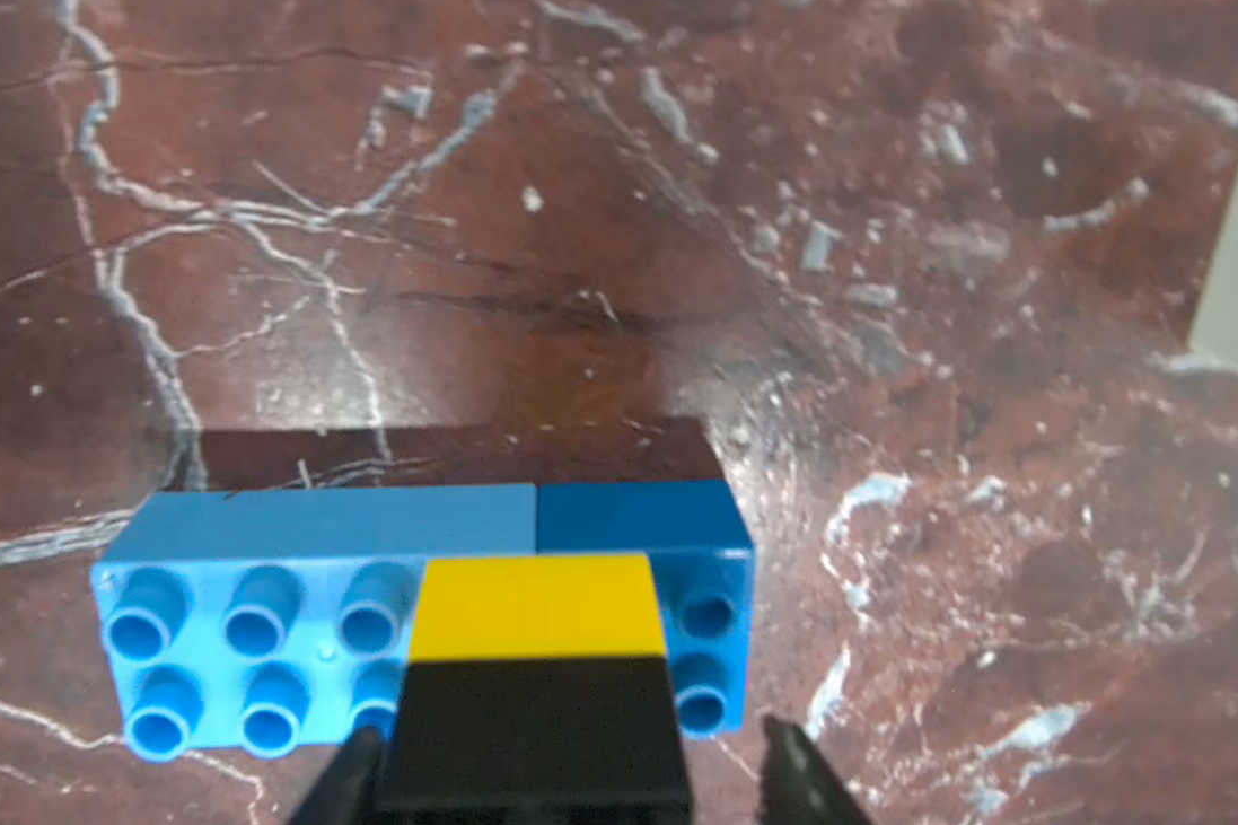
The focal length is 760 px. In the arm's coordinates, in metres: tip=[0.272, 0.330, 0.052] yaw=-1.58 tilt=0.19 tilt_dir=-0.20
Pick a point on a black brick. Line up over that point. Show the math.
Black brick: at (537, 735)
Where the gripper would land: (578, 761)
Gap right in the picture ≈ -0.004 m
Gap up in the picture ≈ 0.018 m
Picture right, in the arm's axes = (cos(yaw), sin(yaw)) = (cos(-1.58), sin(-1.58)) = (-0.009, -1.000)
Picture up, in the arm's axes = (-sin(yaw), cos(yaw)) = (1.000, -0.009)
Move = gap right × picture right + gap up × picture up = -0.004 × (-0.009, -1.000) + 0.018 × (1.000, -0.009) = (0.018, 0.004) m
New position = tip + move = (0.272, 0.330) + (0.018, 0.004) = (0.290, 0.334) m
Length of the move = √(0.018² + 0.004²) = 0.018 m
Lined up before moving (within 0.02 m)? 0.018 < 0.02, so yes
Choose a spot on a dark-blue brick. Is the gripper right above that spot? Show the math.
Dark-blue brick: at (635, 512)
Where the gripper would land: (578, 761)
Gap right in the picture ≈ 0.010 m
Gap up in the picture ≈ 0.017 m
Picture right, in the arm's axes = (cos(yaw), sin(yaw)) = (cos(-1.58), sin(-1.58)) = (-0.009, -1.000)
Picture up, in the arm's axes = (-sin(yaw), cos(yaw)) = (1.000, -0.009)
Move = gap right × picture right + gap up × picture up = 0.010 × (-0.009, -1.000) + 0.017 × (1.000, -0.009) = (0.017, -0.010) m
New position = tip + move = (0.272, 0.330) + (0.017, -0.010) = (0.289, 0.320) m
Length of the move = √(0.017² + (-0.010)²) = 0.01972 m
Lined up (within 0.02 m)? 0.01972 < 0.02, so yes
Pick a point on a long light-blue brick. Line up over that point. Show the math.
Long light-blue brick: at (266, 588)
Where the gripper would land: (578, 761)
Gap right in the picture ≈ -0.043 m
Gap up in the picture ≈ 0.013 m
Picture right, in the arm's axes = (cos(yaw), sin(yaw)) = (cos(-1.58), sin(-1.58)) = (-0.009, -1.000)
Picture up, in the arm's axes = (-sin(yaw), cos(yaw)) = (1.000, -0.009)
Move = gap right × picture right + gap up × picture up = -0.043 × (-0.009, -1.000) + 0.013 × (1.000, -0.009) = (0.013, 0.043) m
New position = tip + move = (0.272, 0.330) + (0.013, 0.043) = (0.285, 0.373) m
Length of the move = √(0.013² + 0.043²) = 0.045 m
Lined up before moving (within 0.02 m)? 0.045 ≥ 0.02, so no
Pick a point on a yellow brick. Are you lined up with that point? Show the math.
Yellow brick: at (533, 606)
Where the gripper would land: (578, 761)
Gap right in the picture ≈ -0.005 m
Gap up in the picture ≈ 0.021 m
Picture right, in the arm's axes = (cos(yaw), sin(yaw)) = (cos(-1.58), sin(-1.58)) = (-0.009, -1.000)
Picture up, in the arm's axes = (-sin(yaw), cos(yaw)) = (1.000, -0.009)
Move = gap right × picture right + gap up × picture up = -0.005 × (-0.009, -1.000) + 0.021 × (1.000, -0.009) = (0.021, 0.005) m
New position = tip + move = (0.272, 0.330) + (0.021, 0.005) = (0.293, 0.335) m
Length of the move = √(0.021² + 0.005²) = 0.022 m
Lined up (within 0.02 m)? 0.022 ≥ 0.02, so no
